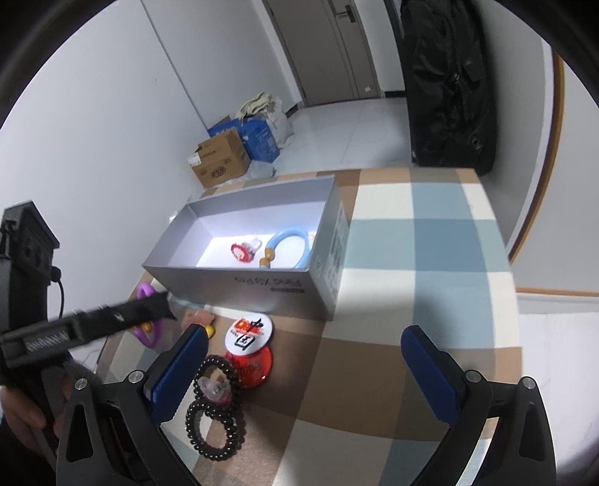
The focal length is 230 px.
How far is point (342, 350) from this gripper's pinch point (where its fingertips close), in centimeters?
4.0

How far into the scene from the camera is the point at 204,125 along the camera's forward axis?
44.20 inches

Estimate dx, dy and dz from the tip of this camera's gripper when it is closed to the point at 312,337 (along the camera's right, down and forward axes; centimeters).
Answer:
(0.3, 2.0, 3.2)

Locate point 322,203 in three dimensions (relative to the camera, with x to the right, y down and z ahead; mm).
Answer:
(15, -49, 201)

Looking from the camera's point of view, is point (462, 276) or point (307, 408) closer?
point (307, 408)

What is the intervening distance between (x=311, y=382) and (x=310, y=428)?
1.29 inches

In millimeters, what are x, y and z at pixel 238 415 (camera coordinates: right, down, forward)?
(-49, 113, 134)

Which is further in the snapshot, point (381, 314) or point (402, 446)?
point (381, 314)

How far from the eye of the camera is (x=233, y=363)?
0.158 meters

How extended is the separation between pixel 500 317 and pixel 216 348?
8.93 inches

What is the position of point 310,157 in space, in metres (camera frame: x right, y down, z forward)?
(0.026, -0.604, 1.268)

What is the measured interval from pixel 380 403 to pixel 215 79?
1736 millimetres

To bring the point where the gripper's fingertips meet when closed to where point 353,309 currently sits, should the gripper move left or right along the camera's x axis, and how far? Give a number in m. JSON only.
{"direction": "right", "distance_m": 0.034}

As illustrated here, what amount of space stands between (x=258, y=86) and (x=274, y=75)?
0.371 meters

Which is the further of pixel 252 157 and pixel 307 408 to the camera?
pixel 252 157

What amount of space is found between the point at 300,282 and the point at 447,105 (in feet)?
1.254

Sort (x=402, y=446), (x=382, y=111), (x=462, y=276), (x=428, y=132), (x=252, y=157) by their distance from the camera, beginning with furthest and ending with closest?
(x=382, y=111)
(x=252, y=157)
(x=428, y=132)
(x=462, y=276)
(x=402, y=446)

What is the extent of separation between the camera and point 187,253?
24.4cm

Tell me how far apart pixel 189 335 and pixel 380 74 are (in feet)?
8.107

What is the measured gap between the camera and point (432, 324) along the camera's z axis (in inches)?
5.40

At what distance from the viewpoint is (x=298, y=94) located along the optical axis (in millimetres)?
2000

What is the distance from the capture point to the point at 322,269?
0.471 feet

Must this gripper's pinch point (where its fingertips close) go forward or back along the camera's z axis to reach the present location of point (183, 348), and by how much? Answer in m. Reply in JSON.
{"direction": "back", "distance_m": 0.049}

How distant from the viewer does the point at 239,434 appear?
12.4 cm

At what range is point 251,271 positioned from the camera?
13.5 centimetres

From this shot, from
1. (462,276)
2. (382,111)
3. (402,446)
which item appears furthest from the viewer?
(382,111)

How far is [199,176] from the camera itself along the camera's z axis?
106.3cm
